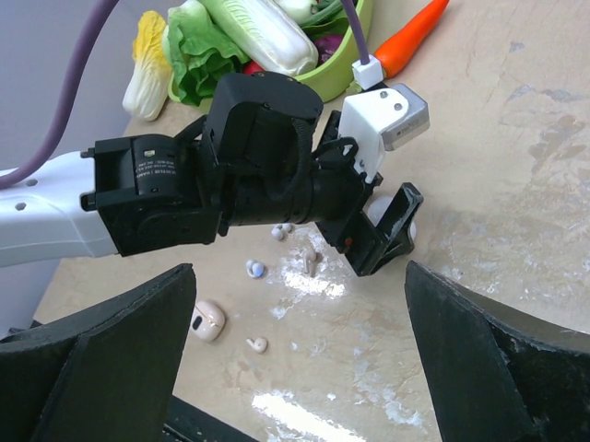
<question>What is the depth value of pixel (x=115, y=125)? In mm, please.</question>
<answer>839</answer>
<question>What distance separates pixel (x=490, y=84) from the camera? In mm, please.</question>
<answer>434</answer>
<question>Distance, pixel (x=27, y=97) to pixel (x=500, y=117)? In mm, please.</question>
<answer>816</answer>
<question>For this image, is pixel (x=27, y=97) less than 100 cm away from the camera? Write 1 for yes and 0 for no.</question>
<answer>1</answer>
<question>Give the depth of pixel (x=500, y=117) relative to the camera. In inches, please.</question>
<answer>16.3</answer>
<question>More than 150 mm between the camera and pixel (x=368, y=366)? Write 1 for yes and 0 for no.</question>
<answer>1</answer>
